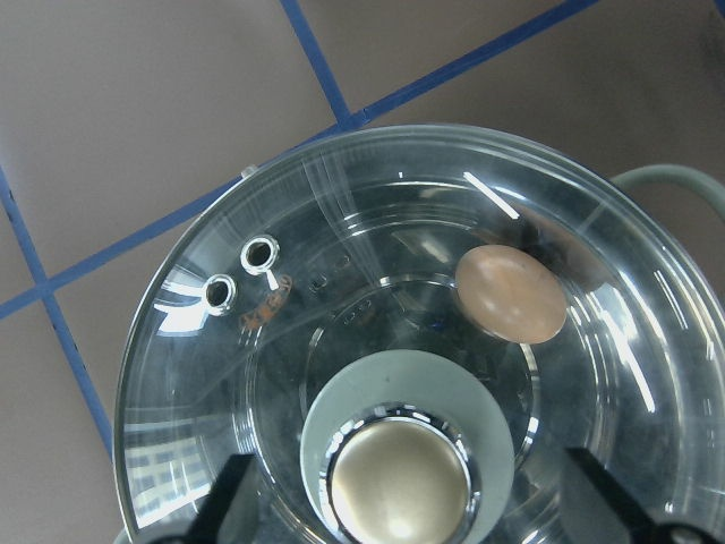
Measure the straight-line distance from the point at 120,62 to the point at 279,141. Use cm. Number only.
13.1

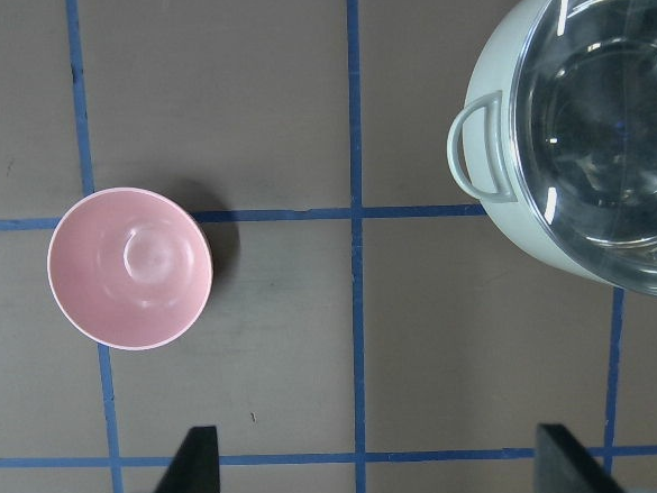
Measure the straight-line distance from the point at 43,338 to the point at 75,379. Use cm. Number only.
4.9

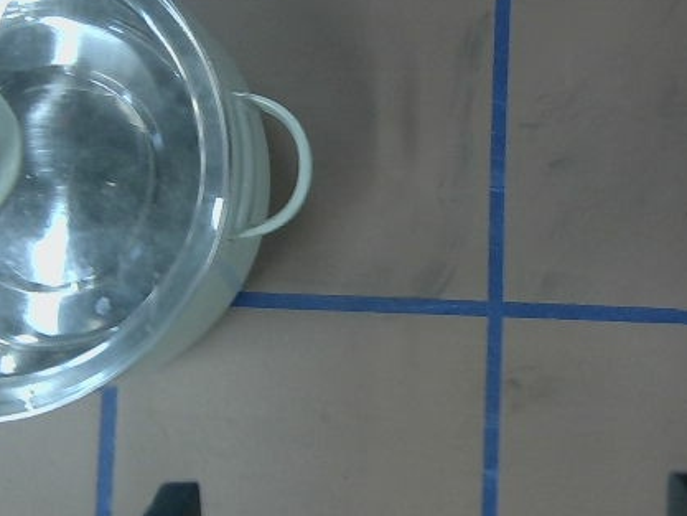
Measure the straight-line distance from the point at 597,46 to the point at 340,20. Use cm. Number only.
16.9

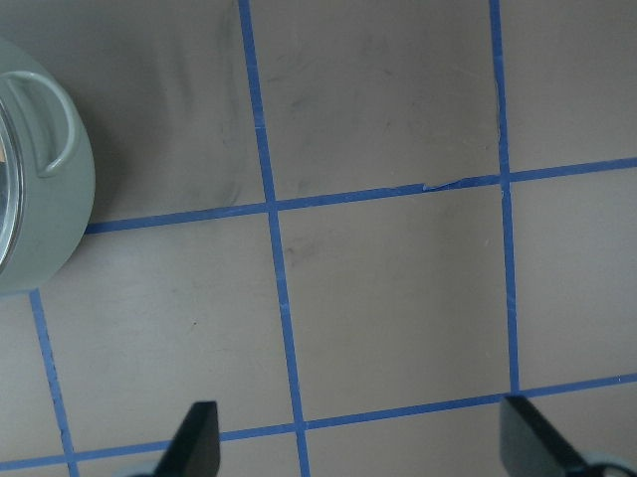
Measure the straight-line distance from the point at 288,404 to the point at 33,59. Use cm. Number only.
40.3

